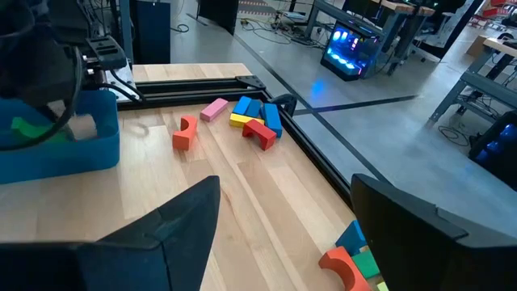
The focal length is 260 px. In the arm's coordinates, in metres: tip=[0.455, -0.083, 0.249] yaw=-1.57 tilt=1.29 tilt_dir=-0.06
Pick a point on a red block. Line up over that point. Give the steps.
Red block: at (255, 128)
Spot straight below the gripper: below the picture
Offset right in the picture ≈ 0.027 m
Offset up in the picture ≈ 0.348 m
Picture right, in the arm's axes = (cos(yaw), sin(yaw)) = (cos(-1.57), sin(-1.57)) = (0.001, -1.000)
Picture up, in the arm's axes = (-sin(yaw), cos(yaw)) = (1.000, 0.001)
Move = offset right · picture right + offset up · picture up = 0.027 · (0.001, -1.000) + 0.348 · (1.000, 0.001) = (0.348, -0.027) m
Goal = tip + move = (0.455, -0.083) + (0.348, -0.027) = (0.803, -0.110) m
Length of the move = √(0.348² + (-0.027)²) = 0.349 m
Lined up already (within 0.02 m)? 0.349 ≥ 0.02, so no
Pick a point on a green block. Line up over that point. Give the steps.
Green block: at (363, 259)
Spot straight below the gripper: below the picture
Offset right in the picture ≈ 0.176 m
Offset up in the picture ≈ 0.105 m
Picture right, in the arm's axes = (cos(yaw), sin(yaw)) = (cos(-1.57), sin(-1.57)) = (0.001, -1.000)
Picture up, in the arm's axes = (-sin(yaw), cos(yaw)) = (1.000, 0.001)
Move = offset right · picture right + offset up · picture up = 0.176 · (0.001, -1.000) + 0.105 · (1.000, 0.001) = (0.105, -0.176) m
Goal = tip + move = (0.455, -0.083) + (0.105, -0.176) = (0.560, -0.259) m
Length of the move = √(0.105² + (-0.176)²) = 0.205 m
Lined up already (within 0.02 m)? 0.205 ≥ 0.02, so no
